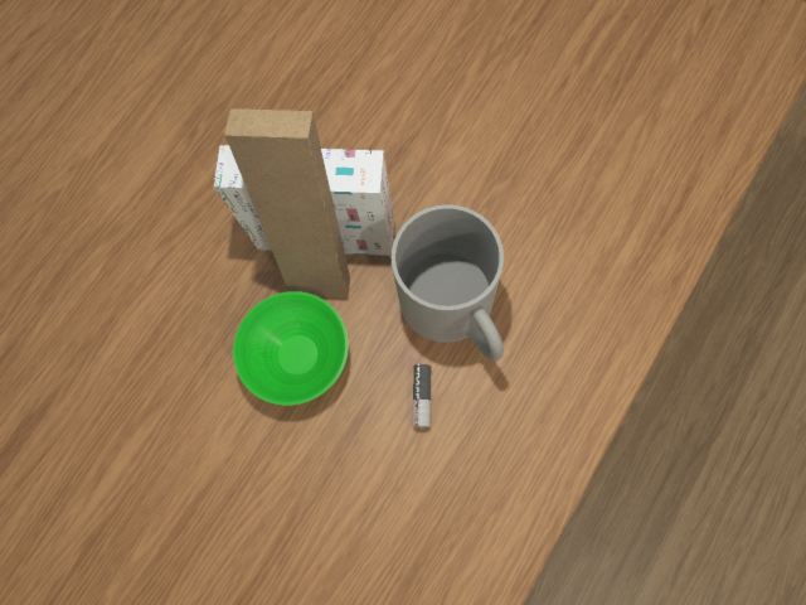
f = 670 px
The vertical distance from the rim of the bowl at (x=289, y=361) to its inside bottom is 30 mm.
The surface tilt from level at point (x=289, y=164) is 80 degrees.
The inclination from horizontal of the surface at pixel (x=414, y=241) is 90 degrees.
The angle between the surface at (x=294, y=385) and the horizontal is 45 degrees.
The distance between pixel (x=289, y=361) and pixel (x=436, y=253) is 156 mm.
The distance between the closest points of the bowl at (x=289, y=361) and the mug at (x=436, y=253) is 49 mm.
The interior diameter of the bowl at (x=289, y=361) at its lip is 89 mm.
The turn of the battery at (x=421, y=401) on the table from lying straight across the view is 88 degrees.
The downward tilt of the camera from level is 73 degrees.
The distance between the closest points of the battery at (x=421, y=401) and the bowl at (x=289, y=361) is 57 mm.
